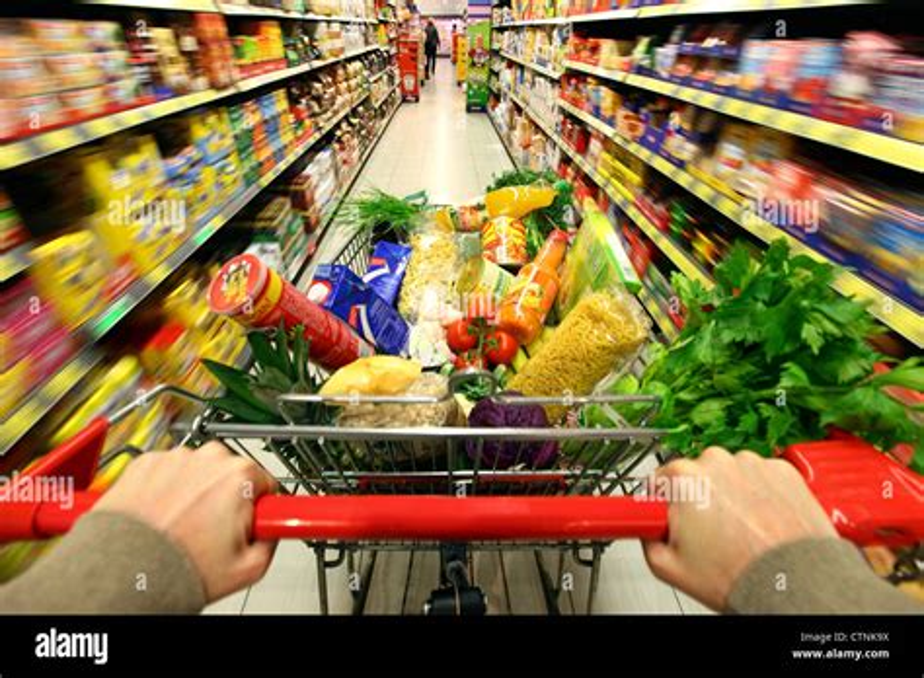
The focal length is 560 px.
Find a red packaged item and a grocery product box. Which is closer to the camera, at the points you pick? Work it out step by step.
Red packaged item: at (285, 306), depth ≈ 74.1 cm
Grocery product box: at (359, 308), depth ≈ 90.8 cm
Compare the depths: 74.1 < 90.8
Answer: red packaged item
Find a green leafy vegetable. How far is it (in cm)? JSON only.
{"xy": [269, 380], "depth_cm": 62.9}
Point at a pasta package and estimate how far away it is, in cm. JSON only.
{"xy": [585, 347], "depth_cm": 73.0}
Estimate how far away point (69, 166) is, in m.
0.88
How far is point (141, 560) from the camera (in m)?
0.40
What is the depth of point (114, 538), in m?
0.40
